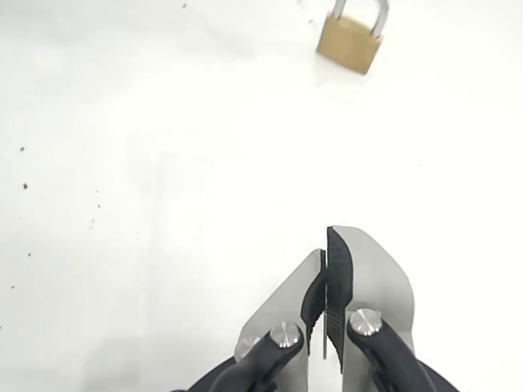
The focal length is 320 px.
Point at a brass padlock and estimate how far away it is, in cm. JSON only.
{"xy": [348, 41], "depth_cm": 23.0}
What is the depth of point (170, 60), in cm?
21.1
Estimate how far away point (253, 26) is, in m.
0.233
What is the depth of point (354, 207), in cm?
20.4
